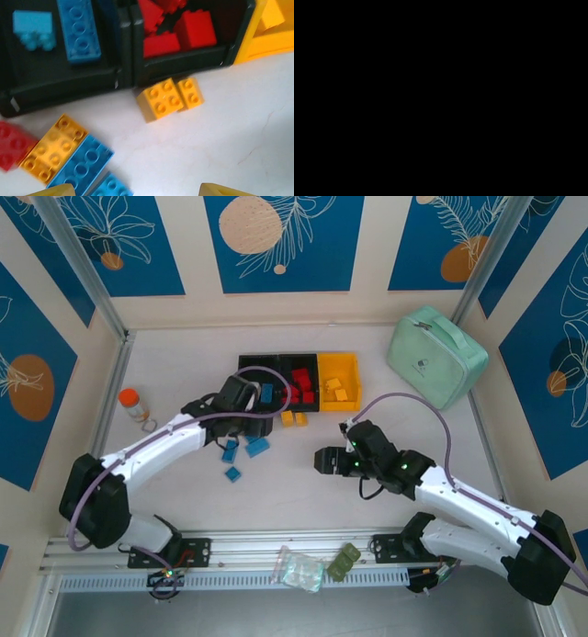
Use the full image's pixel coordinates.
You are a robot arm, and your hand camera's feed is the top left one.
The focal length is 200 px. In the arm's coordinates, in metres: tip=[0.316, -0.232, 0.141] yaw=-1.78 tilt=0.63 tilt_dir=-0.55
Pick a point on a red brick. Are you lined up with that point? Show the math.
Red brick: at (2, 143)
Spot straight below the gripper: (109, 168)
Error right in the picture ≈ -0.092 m
Error up in the picture ≈ 0.026 m
Picture right, in the arm's axes = (cos(yaw), sin(yaw)) = (cos(-1.78), sin(-1.78)) = (-0.208, -0.978)
Picture up, in the arm's axes = (-sin(yaw), cos(yaw)) = (0.978, -0.208)
Move = error right · picture right + error up · picture up = -0.092 · (-0.208, -0.978) + 0.026 · (0.978, -0.208) = (0.045, 0.085) m
Target = tip + move = (0.316, -0.232) + (0.045, 0.085) = (0.361, -0.147) m
Distance to move = √(0.045² + 0.085²) = 0.096 m
Lined up (within 0.02 m)? 0.096 ≥ 0.02, so no
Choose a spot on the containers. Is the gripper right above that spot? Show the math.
Containers: at (124, 81)
Spot straight below the gripper: (109, 168)
Error right in the picture ≈ 0.009 m
Error up in the picture ≈ 0.085 m
Picture right, in the arm's axes = (cos(yaw), sin(yaw)) = (cos(-1.78), sin(-1.78)) = (-0.208, -0.978)
Picture up, in the arm's axes = (-sin(yaw), cos(yaw)) = (0.978, -0.208)
Move = error right · picture right + error up · picture up = 0.009 · (-0.208, -0.978) + 0.085 · (0.978, -0.208) = (0.081, -0.026) m
Target = tip + move = (0.316, -0.232) + (0.081, -0.026) = (0.397, -0.258) m
Distance to move = √(0.081² + (-0.026)²) = 0.085 m
Lined up (within 0.02 m)? 0.085 ≥ 0.02, so no
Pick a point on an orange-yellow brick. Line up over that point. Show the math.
Orange-yellow brick: at (53, 148)
Spot straight below the gripper: (109, 168)
Error right in the picture ≈ -0.055 m
Error up in the picture ≈ 0.023 m
Picture right, in the arm's axes = (cos(yaw), sin(yaw)) = (cos(-1.78), sin(-1.78)) = (-0.208, -0.978)
Picture up, in the arm's axes = (-sin(yaw), cos(yaw)) = (0.978, -0.208)
Move = error right · picture right + error up · picture up = -0.055 · (-0.208, -0.978) + 0.023 · (0.978, -0.208) = (0.034, 0.049) m
Target = tip + move = (0.316, -0.232) + (0.034, 0.049) = (0.350, -0.183) m
Distance to move = √(0.034² + 0.049²) = 0.060 m
Lined up already (within 0.02 m)? 0.060 ≥ 0.02, so no
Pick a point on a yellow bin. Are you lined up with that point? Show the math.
Yellow bin: at (269, 47)
Spot straight below the gripper: (109, 168)
Error right in the picture ≈ 0.182 m
Error up in the picture ≈ 0.137 m
Picture right, in the arm's axes = (cos(yaw), sin(yaw)) = (cos(-1.78), sin(-1.78)) = (-0.208, -0.978)
Picture up, in the arm's axes = (-sin(yaw), cos(yaw)) = (0.978, -0.208)
Move = error right · picture right + error up · picture up = 0.182 · (-0.208, -0.978) + 0.137 · (0.978, -0.208) = (0.096, -0.206) m
Target = tip + move = (0.316, -0.232) + (0.096, -0.206) = (0.412, -0.438) m
Distance to move = √(0.096² + (-0.206)²) = 0.227 m
Lined up (within 0.02 m)? 0.227 ≥ 0.02, so no
